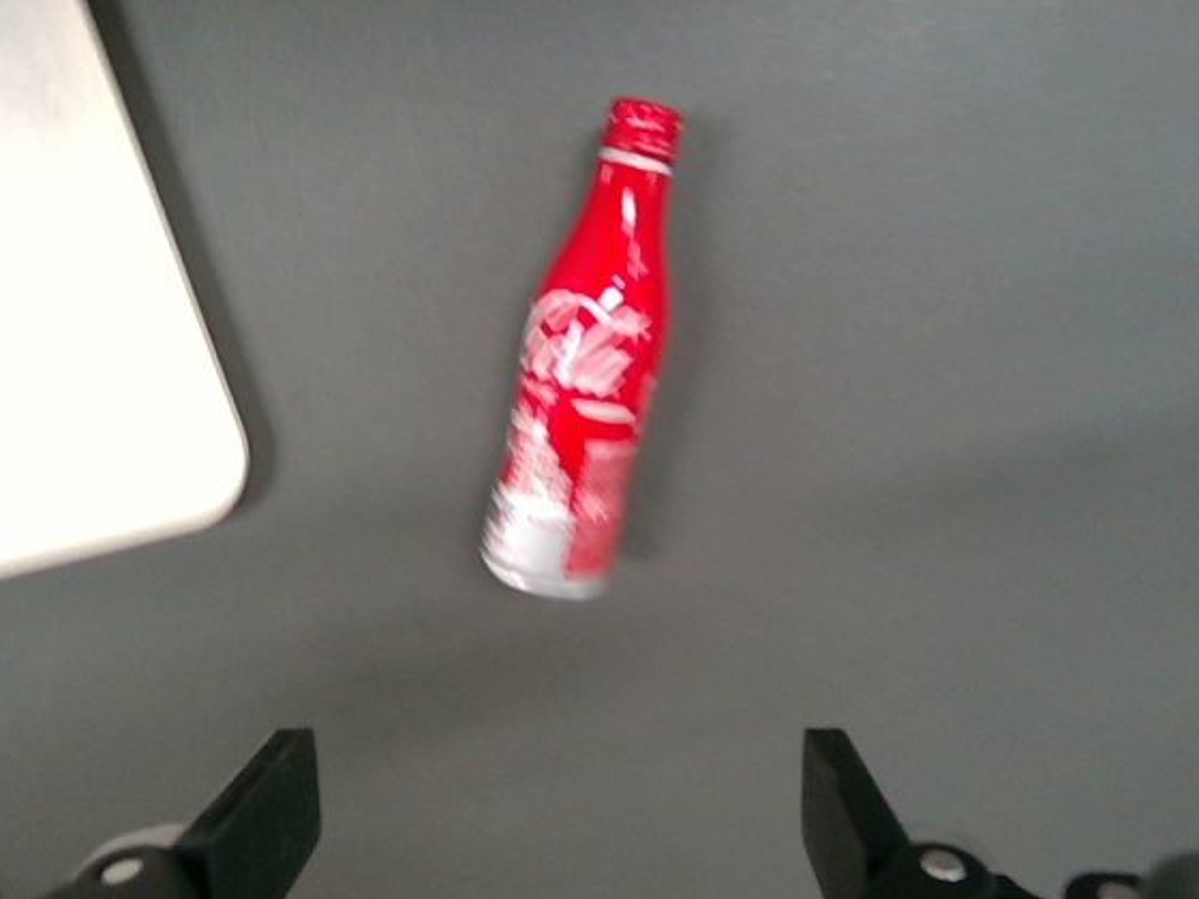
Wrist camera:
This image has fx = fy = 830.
would the bottle at (600, 309) be more than 90 mm across
[A] No [B] Yes
=> A
If you measured the bottle at (600, 309) with a tape, what would you get along its longest side?
[A] 51 mm [B] 186 mm [C] 97 mm [D] 356 mm
=> B
How far into the scene is the bottle at (600, 309), counting from the camera?
[A] 608 mm [B] 294 mm
=> B
